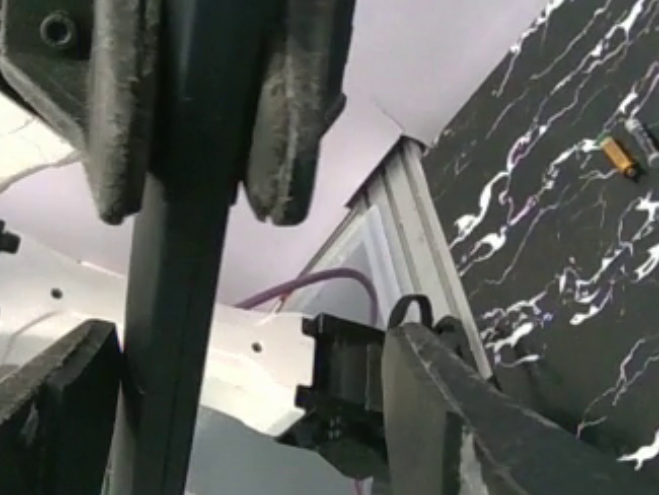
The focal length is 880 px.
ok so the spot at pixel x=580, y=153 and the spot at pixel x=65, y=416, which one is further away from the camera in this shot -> the spot at pixel x=580, y=153
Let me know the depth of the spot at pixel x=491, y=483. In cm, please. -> approximately 7.7 centimetres
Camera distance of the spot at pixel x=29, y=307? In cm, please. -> approximately 46.7 centimetres
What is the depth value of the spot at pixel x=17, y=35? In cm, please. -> approximately 15.8 centimetres
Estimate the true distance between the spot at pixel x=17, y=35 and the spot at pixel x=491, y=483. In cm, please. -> approximately 12.3 centimetres
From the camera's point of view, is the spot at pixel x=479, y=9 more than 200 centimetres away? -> no
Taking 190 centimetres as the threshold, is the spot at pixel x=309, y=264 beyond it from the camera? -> no
